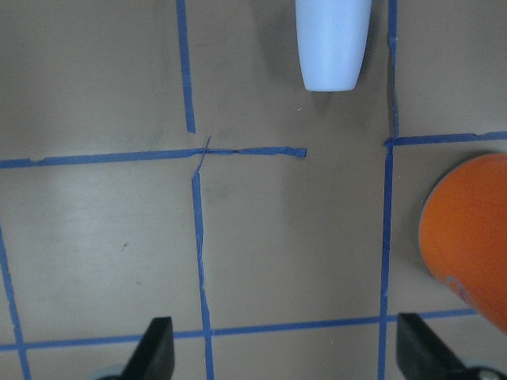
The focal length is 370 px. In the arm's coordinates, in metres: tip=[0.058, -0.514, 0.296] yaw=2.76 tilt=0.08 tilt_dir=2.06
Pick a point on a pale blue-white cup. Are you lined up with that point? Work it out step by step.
Pale blue-white cup: pixel (331, 25)
Where the gripper would land: (252, 201)
Offset right in the picture ≈ 0.077 m
Offset up in the picture ≈ 0.184 m
Picture right, in the arm's axes = (cos(yaw), sin(yaw)) = (cos(2.76), sin(2.76)) = (-0.928, 0.372)
Picture up, in the arm's axes = (-sin(yaw), cos(yaw)) = (-0.372, -0.928)
Move = offset right × picture right + offset up × picture up = 0.077 × (-0.928, 0.372) + 0.184 × (-0.372, -0.928) = (-0.140, -0.142) m
New position = tip + move = (0.058, -0.514) + (-0.140, -0.142) = (-0.082, -0.656) m
Length of the move = √((-0.140)² + (-0.142)²) = 0.199 m
Lined up (within 0.02 m)? 0.199 ≥ 0.02, so no
